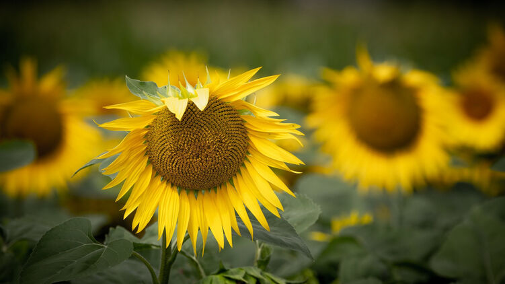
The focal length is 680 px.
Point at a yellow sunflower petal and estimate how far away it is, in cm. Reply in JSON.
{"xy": [128, 123], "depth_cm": 66.0}
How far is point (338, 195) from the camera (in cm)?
131.0
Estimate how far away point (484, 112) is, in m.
1.510
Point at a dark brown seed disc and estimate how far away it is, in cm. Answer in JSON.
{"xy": [198, 145], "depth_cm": 67.1}
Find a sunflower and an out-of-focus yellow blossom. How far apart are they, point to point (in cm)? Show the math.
Sunflower: at (200, 157), depth ~ 67.1 cm
Out-of-focus yellow blossom: at (381, 125), depth ~ 118.6 cm
Difference in the image plane ~ 28.2 cm
Depth difference = 118.6 - 67.1 = 51.5 cm
Total distance = sqrt(difference in the image plane**2 + depth difference**2) = sqrt(28.2**2 + 51.5**2) = 58.7 cm
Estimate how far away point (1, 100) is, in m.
1.197
